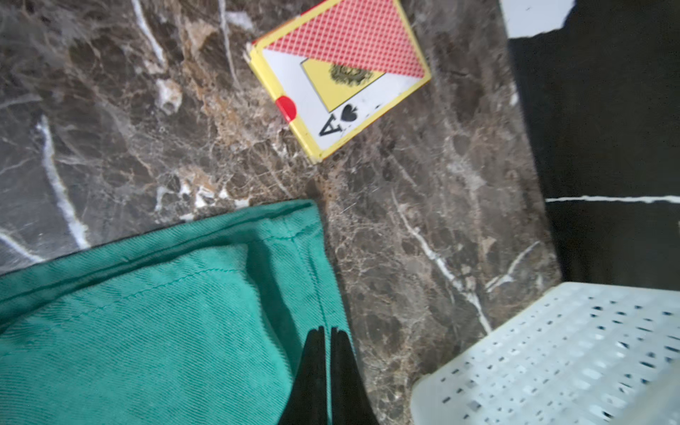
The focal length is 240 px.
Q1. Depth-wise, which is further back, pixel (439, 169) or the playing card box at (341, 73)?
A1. pixel (439, 169)

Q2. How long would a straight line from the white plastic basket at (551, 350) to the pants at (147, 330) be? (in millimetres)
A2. 259

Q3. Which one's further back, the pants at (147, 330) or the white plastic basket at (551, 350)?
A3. white plastic basket

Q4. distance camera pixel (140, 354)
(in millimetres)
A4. 130

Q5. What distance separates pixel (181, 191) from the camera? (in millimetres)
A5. 137

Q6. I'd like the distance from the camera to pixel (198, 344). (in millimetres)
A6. 139

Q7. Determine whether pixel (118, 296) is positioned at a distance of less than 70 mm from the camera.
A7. No.

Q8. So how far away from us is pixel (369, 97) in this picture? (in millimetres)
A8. 143

